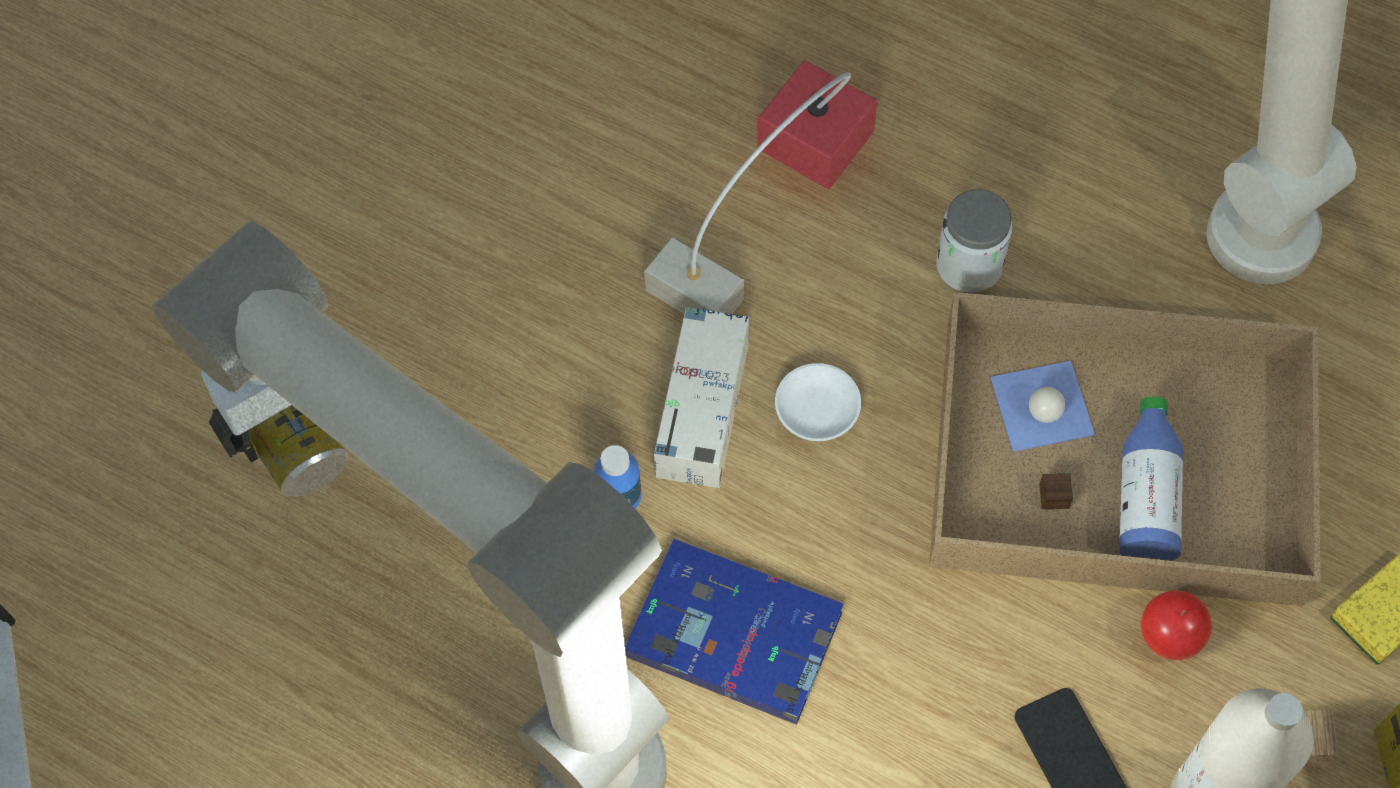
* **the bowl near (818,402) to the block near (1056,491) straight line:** 0.3 m
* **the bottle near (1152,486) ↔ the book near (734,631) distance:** 0.5 m
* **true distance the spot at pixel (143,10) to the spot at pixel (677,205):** 0.7 m
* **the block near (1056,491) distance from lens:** 2.2 m
